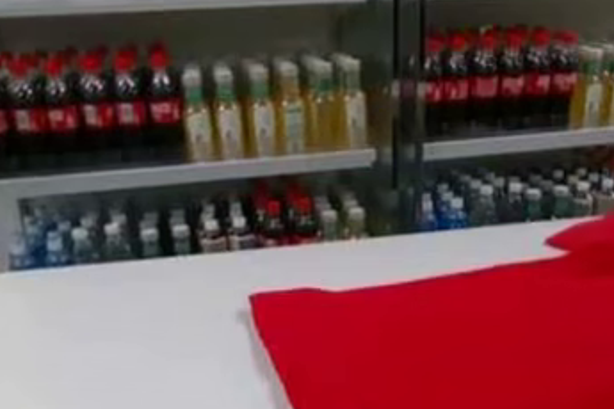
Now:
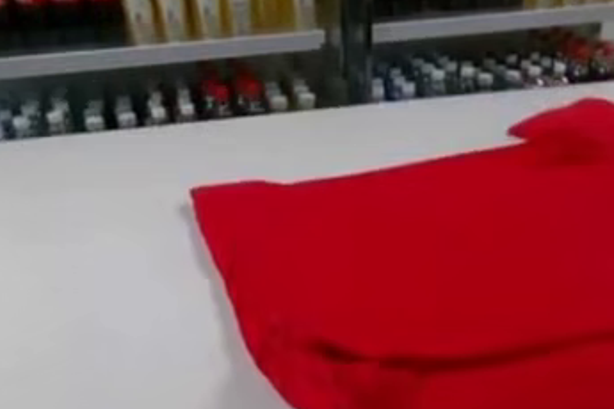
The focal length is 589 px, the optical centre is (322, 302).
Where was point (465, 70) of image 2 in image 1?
[513, 185]
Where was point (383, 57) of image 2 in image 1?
[430, 173]
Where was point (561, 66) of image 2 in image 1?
[609, 182]
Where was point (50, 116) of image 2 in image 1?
[108, 228]
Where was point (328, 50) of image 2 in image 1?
[378, 167]
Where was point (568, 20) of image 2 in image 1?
out of view
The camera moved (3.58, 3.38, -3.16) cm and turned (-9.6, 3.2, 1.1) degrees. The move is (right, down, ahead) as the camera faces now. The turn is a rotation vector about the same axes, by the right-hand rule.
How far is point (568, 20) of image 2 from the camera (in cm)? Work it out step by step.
In image 1: out of view, so can't triangulate
Estimated depth: about 147.8 cm
